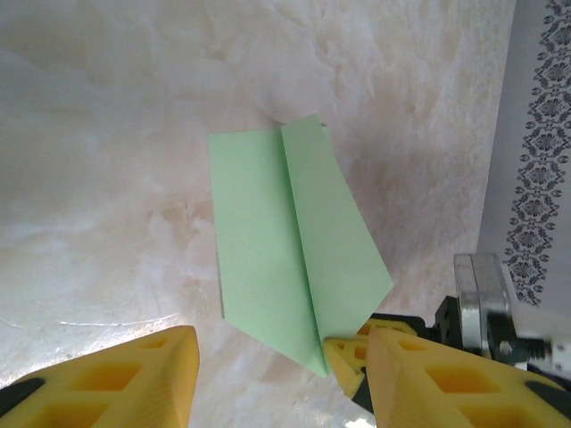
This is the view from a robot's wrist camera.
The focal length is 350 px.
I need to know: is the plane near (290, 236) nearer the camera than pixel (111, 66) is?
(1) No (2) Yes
(1) No
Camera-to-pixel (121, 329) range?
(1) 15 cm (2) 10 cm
(1) 15 cm
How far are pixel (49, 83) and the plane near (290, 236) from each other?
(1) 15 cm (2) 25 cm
(1) 15 cm
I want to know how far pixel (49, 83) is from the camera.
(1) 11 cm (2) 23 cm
(1) 11 cm
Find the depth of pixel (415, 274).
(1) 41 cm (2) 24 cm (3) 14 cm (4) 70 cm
(1) 41 cm
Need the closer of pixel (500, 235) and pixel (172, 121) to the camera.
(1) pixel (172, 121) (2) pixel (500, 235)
(1) pixel (172, 121)
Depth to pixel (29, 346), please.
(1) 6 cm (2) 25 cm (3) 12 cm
(3) 12 cm
